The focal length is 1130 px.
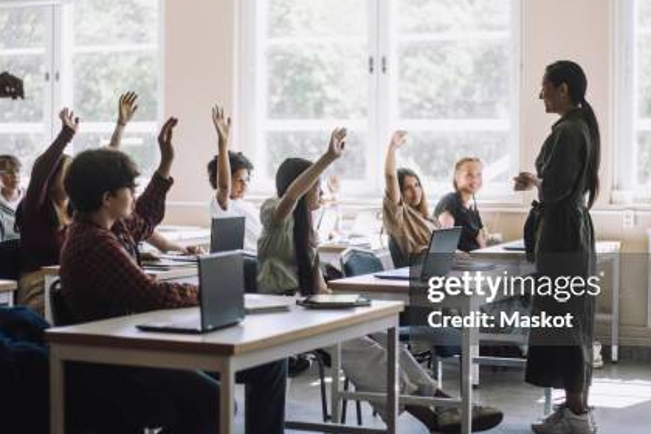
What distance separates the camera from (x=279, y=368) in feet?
12.0

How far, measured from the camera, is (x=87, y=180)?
3252 mm

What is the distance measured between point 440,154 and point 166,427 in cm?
525

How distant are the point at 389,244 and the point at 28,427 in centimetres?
279

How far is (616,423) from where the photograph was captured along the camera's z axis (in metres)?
5.31

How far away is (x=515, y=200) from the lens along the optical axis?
305 inches

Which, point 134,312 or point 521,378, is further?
point 521,378

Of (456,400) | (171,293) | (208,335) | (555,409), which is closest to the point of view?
(208,335)

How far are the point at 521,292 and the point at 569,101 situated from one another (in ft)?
4.37

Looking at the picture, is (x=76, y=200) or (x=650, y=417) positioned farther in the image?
(x=650, y=417)

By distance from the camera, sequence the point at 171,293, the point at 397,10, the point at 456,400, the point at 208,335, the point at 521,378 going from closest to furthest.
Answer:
the point at 208,335, the point at 171,293, the point at 456,400, the point at 521,378, the point at 397,10

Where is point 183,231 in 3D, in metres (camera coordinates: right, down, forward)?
(-0.99, 0.10, 7.89)

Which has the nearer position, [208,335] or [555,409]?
[208,335]

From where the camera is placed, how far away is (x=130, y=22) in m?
9.10

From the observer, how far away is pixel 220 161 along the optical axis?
5.85m

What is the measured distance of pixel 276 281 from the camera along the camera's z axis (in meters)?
4.65

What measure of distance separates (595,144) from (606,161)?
279cm

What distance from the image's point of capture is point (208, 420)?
3.20 metres

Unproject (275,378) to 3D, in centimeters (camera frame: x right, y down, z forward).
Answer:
(-16, 52, 363)

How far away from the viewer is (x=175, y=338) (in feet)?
9.02

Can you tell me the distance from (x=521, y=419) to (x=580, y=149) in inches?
55.0

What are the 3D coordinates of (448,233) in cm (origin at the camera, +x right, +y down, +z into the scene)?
(50, 7, 463)

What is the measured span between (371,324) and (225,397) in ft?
2.95
